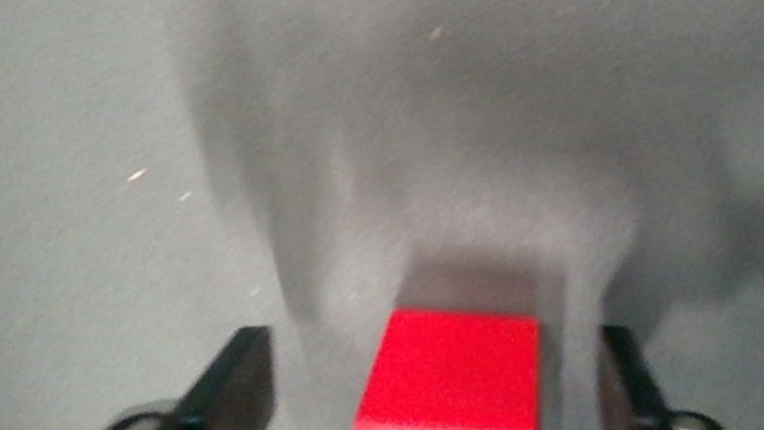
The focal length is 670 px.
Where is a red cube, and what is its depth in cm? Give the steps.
Pixel: (446, 417)
Edges: (355, 423), (536, 423)
Size in the image = 536 - 355 = 181 px
Actual size ≈ 3.6 cm
Depth = focal length * actual size / size in the image = 670 * 3.6 / 181 = 13.3 cm
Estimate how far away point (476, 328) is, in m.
0.155
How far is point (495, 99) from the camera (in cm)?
13.9
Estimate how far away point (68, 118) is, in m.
0.154
